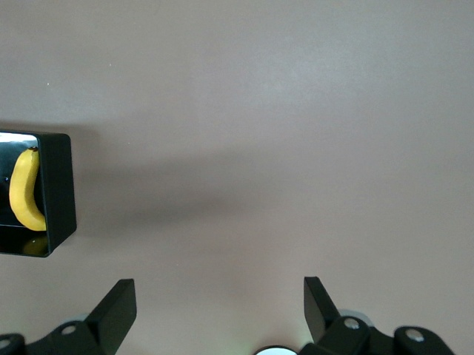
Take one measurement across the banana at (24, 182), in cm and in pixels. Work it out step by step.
Real size: about 15.2 cm
Edges: (21, 153), (29, 228)
Apparent size = sqrt((29 - 21)^2 + (228 - 153)^2) = 75 px
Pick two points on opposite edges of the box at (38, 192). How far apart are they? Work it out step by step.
Real size: about 24.4 cm
Edges: (38, 132), (38, 256)
Apparent size = 256 - 132 = 124 px
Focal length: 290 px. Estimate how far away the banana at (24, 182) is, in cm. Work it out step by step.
Depth = focal length * real size / apparent size = 290 * 15.2 / 75 = 58.8 cm
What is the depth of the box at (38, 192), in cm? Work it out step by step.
Depth = focal length * real size / apparent size = 290 * 24.4 / 124 = 57.1 cm
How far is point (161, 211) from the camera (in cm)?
63.0
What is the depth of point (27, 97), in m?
0.587
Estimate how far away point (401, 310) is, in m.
0.648
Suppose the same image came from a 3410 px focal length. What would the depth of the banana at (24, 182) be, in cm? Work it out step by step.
Depth = focal length * real size / apparent size = 3410 * 15.2 / 75 = 691.1 cm
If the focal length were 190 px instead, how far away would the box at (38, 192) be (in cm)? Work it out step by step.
Depth = focal length * real size / apparent size = 190 * 24.4 / 124 = 37.4 cm
